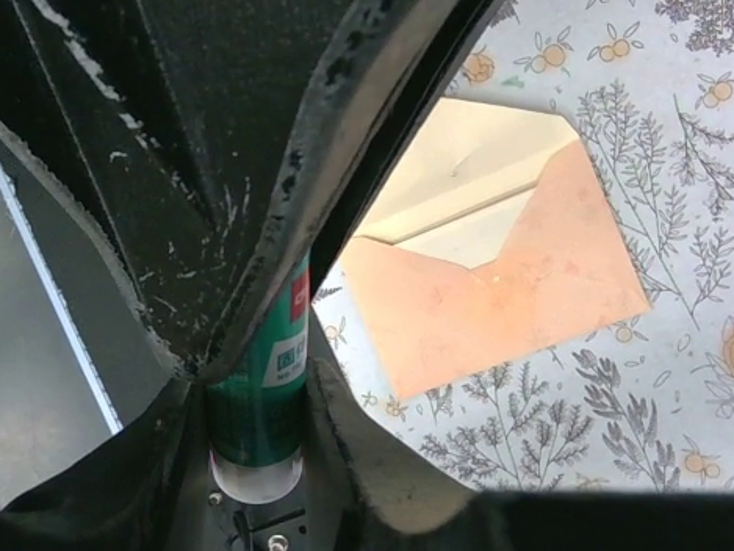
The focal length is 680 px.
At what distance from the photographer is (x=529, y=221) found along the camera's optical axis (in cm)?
43.4

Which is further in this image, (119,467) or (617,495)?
(119,467)

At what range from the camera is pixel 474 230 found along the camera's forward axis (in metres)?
0.435

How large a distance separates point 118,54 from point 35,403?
46.3 centimetres

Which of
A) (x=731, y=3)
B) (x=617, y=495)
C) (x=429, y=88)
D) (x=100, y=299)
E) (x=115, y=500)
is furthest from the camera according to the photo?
(x=100, y=299)

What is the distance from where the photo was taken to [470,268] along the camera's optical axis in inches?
17.23

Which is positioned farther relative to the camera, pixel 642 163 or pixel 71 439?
pixel 71 439

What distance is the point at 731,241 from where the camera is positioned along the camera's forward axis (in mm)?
430

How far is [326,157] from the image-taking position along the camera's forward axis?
0.073 m

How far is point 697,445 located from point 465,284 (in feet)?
0.555

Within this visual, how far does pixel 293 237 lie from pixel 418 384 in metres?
0.374

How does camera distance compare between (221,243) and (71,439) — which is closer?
(221,243)

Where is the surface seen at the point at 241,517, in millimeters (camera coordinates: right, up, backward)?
(-85, -165, -451)

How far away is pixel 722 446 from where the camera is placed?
443mm

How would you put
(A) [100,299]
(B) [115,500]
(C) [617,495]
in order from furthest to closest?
(A) [100,299]
(B) [115,500]
(C) [617,495]

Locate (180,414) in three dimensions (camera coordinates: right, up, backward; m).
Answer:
(-0.029, -0.021, -0.101)

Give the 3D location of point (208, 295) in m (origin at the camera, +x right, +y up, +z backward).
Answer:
(-0.022, -0.003, -0.093)

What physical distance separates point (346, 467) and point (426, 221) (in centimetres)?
36.0

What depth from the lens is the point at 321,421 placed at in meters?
0.104

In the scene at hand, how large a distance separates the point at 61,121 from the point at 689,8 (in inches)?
16.62

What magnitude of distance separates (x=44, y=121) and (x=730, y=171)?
425 millimetres

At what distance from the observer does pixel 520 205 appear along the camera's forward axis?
1.420 ft

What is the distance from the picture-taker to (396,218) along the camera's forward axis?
438 millimetres
